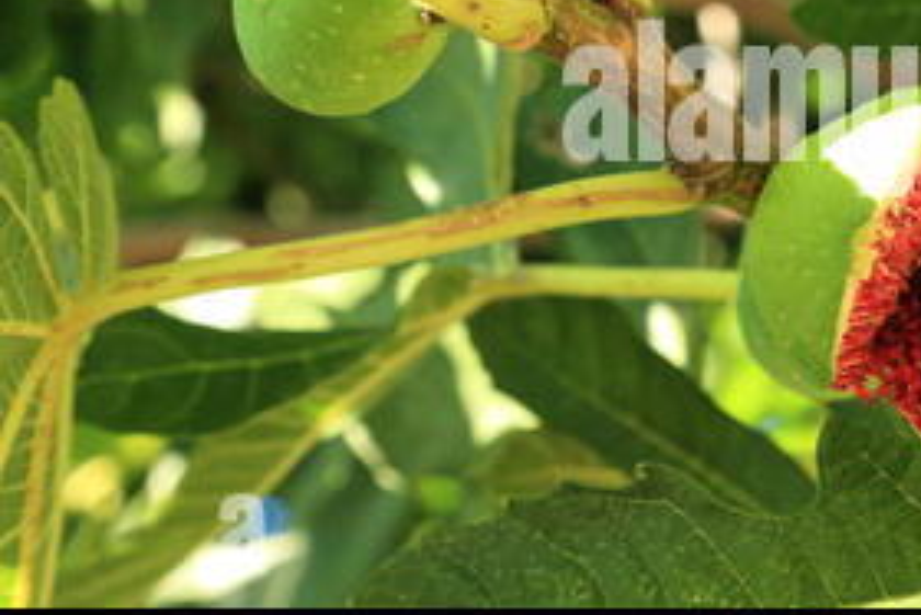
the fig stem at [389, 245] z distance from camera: 31.7 cm.
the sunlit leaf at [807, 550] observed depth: 32.6 cm.
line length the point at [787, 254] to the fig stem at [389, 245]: 4.9 cm.
